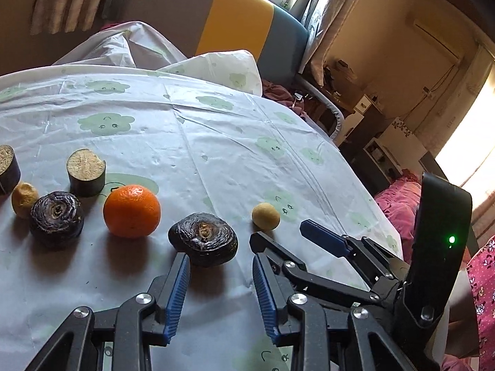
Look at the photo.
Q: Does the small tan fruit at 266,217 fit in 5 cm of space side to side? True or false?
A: true
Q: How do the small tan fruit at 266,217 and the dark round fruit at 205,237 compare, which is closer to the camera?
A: The dark round fruit sits closer.
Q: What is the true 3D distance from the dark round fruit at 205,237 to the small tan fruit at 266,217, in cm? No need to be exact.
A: It's about 8 cm.
